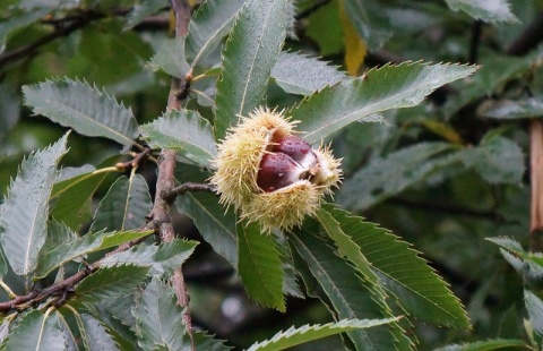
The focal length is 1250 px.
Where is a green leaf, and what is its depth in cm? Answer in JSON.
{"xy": [372, 96], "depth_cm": 66.3}
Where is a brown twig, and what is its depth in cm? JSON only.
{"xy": [188, 188], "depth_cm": 69.9}
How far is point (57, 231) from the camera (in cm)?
72.5
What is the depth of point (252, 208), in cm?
64.1
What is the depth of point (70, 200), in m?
0.788
